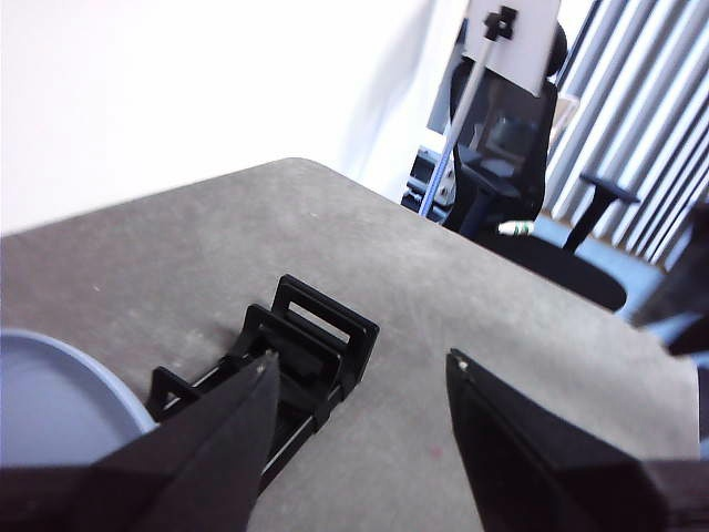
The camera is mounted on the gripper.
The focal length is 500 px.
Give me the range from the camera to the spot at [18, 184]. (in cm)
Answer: ~56 centimetres
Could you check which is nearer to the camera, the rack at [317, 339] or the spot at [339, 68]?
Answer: the rack at [317, 339]
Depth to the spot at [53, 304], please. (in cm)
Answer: ~51 centimetres
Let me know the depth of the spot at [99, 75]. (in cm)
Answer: ~58 centimetres
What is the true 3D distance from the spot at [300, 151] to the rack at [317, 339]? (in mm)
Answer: ~620 millimetres
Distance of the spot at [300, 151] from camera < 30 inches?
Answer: no
